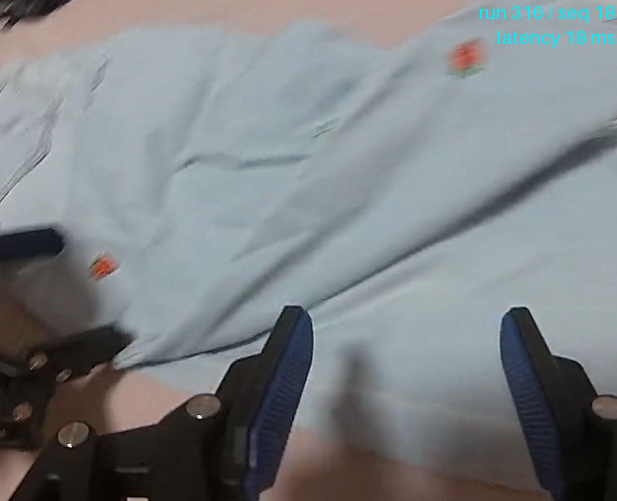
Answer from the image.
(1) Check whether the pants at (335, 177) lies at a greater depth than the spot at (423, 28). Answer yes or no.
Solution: No
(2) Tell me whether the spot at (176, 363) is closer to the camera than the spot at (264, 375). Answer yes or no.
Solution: No
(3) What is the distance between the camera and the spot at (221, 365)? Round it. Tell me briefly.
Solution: Relative to the camera, the spot at (221, 365) sits at a depth of 20cm.
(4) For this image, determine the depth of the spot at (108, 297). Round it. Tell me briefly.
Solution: The distance from the camera to the spot at (108, 297) is 23cm.
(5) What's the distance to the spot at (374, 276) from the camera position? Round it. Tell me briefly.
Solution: From the viewpoint of this photo, the spot at (374, 276) is 19cm away.
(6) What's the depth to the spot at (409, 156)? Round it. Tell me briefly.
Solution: Along the camera's viewing axis, the spot at (409, 156) is 22cm out.
